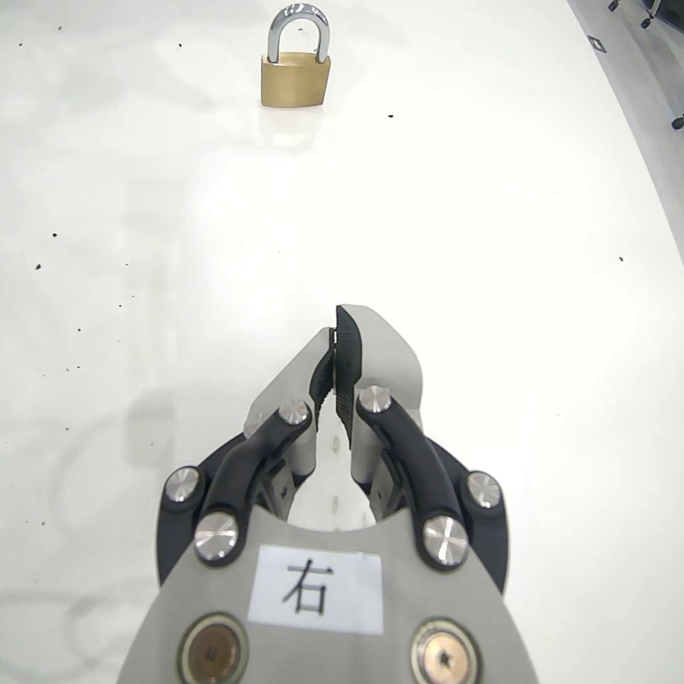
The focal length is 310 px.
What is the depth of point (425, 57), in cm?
25.9
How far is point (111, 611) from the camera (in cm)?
13.7
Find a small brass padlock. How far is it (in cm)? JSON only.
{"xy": [296, 73], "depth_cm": 19.9}
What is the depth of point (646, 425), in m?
0.223
